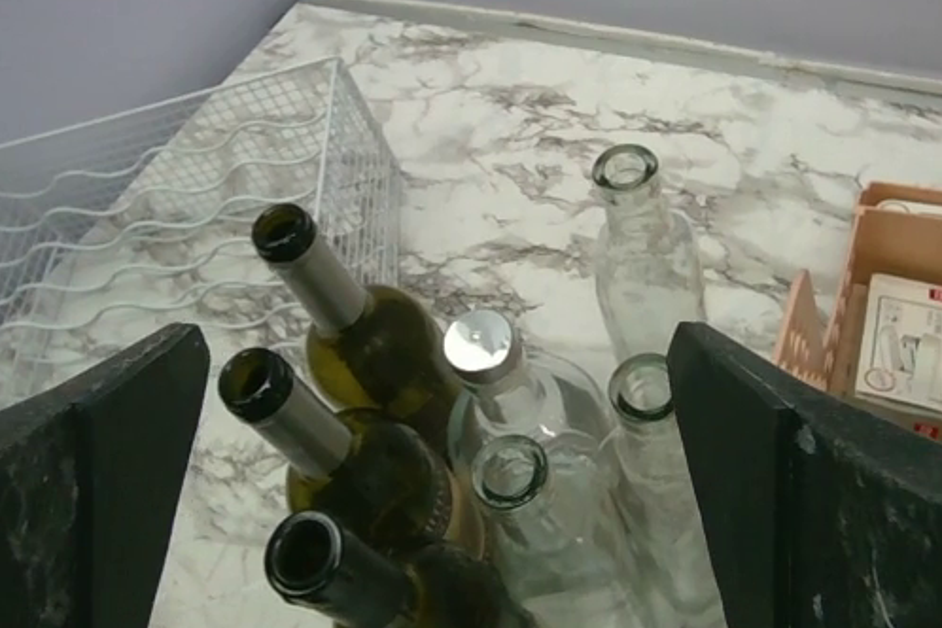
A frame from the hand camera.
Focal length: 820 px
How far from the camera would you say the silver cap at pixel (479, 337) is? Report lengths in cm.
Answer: 36.9 cm.
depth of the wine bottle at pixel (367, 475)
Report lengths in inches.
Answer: 14.8 in.
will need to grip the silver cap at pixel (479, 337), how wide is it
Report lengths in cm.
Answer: 3.3 cm.
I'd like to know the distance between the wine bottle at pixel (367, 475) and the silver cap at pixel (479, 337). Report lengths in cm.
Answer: 8.2 cm.
